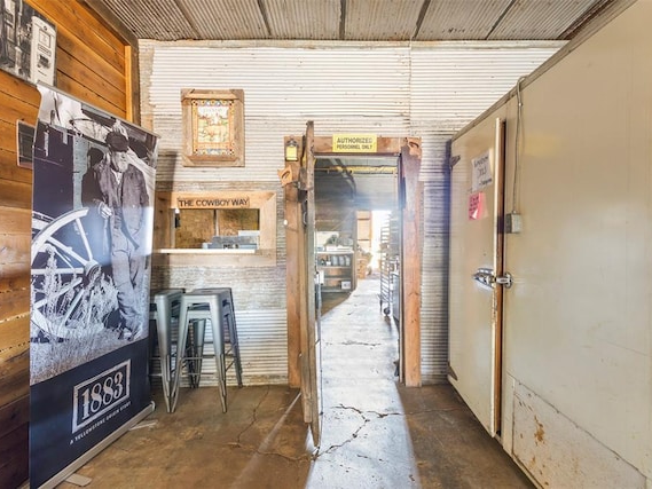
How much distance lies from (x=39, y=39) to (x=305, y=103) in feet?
5.39

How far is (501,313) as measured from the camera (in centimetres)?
167

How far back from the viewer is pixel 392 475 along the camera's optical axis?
5.32 feet

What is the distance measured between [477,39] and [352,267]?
17.4 ft

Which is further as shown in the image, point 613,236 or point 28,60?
point 28,60

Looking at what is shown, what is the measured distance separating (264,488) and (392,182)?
595cm

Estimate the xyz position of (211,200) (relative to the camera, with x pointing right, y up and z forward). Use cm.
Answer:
(-94, 36, 254)

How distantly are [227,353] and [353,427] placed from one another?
1.14 metres

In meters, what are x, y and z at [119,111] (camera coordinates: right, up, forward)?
(-1.60, 1.03, 2.41)

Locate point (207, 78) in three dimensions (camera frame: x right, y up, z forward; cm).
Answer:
(-97, 137, 254)

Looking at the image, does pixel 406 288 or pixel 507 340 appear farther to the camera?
pixel 406 288

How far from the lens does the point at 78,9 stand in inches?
80.9

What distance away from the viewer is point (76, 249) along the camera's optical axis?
1.66m

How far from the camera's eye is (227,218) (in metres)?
3.08

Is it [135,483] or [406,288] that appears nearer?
[135,483]

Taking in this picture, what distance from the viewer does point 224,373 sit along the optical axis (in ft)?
7.37

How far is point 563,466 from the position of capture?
1262 millimetres

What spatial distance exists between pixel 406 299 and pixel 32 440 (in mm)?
2365

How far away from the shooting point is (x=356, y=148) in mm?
2460

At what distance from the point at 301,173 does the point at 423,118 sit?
4.11 feet

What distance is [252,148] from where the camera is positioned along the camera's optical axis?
256 centimetres

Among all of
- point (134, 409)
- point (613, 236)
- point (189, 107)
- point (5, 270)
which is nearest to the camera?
point (613, 236)

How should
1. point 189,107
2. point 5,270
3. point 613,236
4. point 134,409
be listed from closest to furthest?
1. point 613,236
2. point 5,270
3. point 134,409
4. point 189,107
